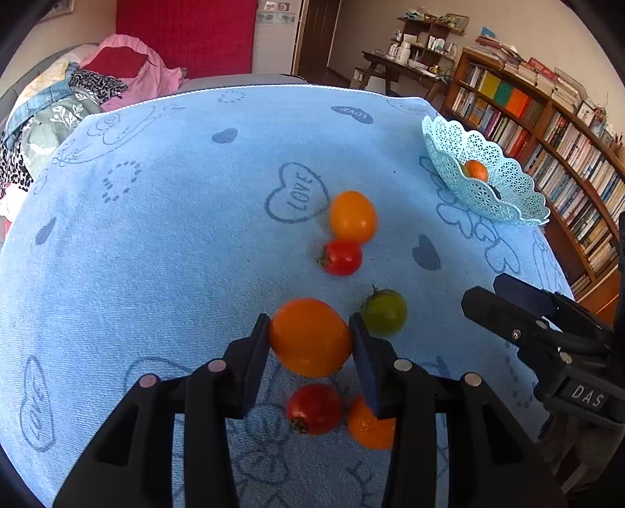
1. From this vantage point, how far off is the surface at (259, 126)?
In this image, the depth of the surface at (259, 126) is roughly 26.7 cm.
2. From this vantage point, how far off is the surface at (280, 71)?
In this image, the depth of the surface at (280, 71) is roughly 248.9 cm.
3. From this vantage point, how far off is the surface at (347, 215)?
In this image, the depth of the surface at (347, 215) is roughly 16.8 cm.
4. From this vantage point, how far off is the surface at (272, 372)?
In this image, the depth of the surface at (272, 372) is roughly 12.6 cm.
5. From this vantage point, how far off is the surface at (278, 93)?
In this image, the depth of the surface at (278, 93) is roughly 35.7 cm.
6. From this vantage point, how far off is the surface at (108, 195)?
In this image, the depth of the surface at (108, 195) is roughly 16.9 cm.
